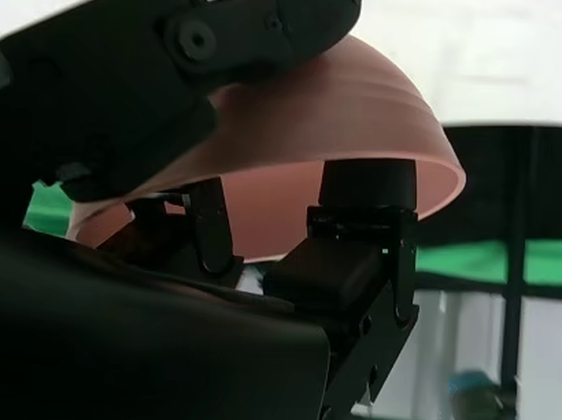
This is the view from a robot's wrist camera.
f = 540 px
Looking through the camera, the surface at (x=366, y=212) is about 0.133 meters away.
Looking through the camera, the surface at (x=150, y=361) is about 0.070 meters away.
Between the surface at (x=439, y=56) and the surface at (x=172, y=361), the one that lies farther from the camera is the surface at (x=439, y=56).
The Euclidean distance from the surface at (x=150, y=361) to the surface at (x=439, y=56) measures 0.318 meters.
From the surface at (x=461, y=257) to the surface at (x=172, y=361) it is 0.807 meters.
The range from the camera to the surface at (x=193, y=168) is 0.113 meters.
